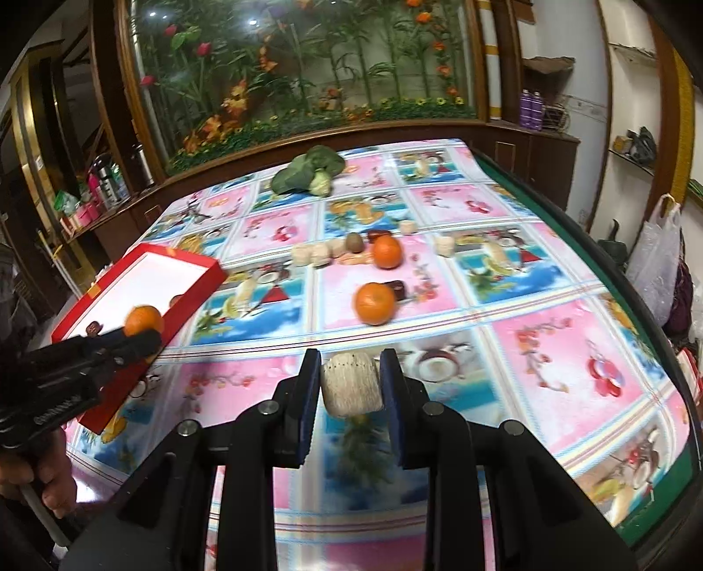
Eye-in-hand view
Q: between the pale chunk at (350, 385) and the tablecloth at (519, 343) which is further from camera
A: the tablecloth
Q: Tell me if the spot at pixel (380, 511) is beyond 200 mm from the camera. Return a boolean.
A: false
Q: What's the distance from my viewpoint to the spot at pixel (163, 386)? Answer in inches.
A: 7.7 in
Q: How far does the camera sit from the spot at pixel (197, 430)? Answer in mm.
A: 61 mm
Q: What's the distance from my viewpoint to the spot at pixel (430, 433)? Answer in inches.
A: 2.6 in
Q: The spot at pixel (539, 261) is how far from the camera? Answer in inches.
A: 9.5 in
